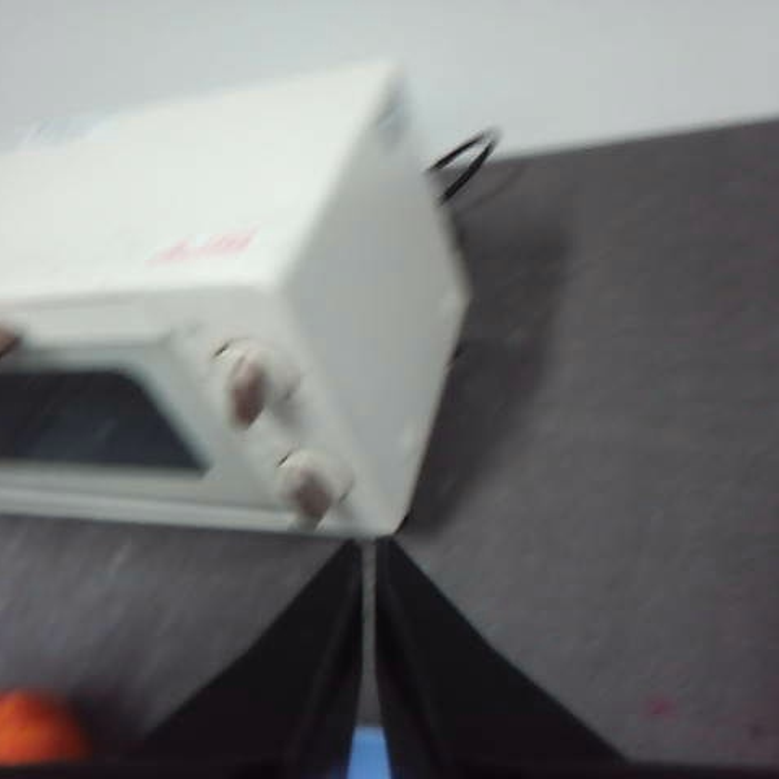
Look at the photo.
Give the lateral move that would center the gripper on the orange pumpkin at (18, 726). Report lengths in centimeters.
16.2 centimeters to the left
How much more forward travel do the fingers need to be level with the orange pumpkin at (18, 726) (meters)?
0.159 meters
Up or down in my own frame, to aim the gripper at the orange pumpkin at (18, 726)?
down
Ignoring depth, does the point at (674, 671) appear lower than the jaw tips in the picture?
yes
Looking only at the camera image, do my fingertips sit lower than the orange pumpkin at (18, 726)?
no
